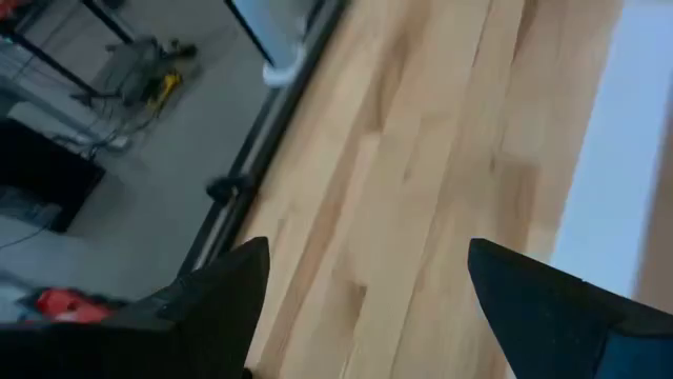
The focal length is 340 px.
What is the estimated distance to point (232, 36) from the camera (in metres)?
2.280

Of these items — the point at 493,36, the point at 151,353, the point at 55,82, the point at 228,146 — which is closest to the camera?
the point at 151,353

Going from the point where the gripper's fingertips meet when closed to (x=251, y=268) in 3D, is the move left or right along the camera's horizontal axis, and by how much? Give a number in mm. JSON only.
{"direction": "left", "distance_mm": 33}

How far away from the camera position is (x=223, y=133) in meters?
1.879

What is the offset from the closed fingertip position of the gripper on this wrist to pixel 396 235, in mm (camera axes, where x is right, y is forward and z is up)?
(53, 268, -28)

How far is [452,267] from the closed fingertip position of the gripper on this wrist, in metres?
0.260

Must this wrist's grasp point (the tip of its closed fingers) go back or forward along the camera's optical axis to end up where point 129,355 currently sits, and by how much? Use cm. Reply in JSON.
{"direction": "back", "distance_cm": 6.5}

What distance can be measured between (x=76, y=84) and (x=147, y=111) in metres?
0.690

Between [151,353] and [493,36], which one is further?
[493,36]

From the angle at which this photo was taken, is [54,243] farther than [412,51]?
Yes

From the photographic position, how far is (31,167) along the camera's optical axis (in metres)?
1.850

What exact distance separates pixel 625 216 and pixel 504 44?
25.3cm

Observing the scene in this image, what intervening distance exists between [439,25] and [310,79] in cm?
20.7

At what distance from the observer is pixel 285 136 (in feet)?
1.663

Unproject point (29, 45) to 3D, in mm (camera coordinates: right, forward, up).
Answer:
(-1949, 2124, 923)

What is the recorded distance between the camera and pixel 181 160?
1907 mm

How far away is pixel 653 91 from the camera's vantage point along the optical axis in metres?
0.338

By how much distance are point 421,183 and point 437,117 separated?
0.093 m

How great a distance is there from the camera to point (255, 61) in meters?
2.064

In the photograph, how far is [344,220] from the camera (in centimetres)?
41.0

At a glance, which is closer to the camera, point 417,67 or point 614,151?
point 614,151

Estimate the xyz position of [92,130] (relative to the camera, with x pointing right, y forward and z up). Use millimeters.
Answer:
(-1744, 2373, 440)

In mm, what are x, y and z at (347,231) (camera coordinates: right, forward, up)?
(9, 402, -45)

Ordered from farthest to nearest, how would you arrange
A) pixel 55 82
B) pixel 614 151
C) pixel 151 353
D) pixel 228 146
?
pixel 55 82
pixel 228 146
pixel 614 151
pixel 151 353

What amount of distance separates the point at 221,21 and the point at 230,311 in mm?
2780

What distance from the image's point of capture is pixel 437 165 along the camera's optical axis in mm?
394

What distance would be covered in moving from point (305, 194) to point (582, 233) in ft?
0.992
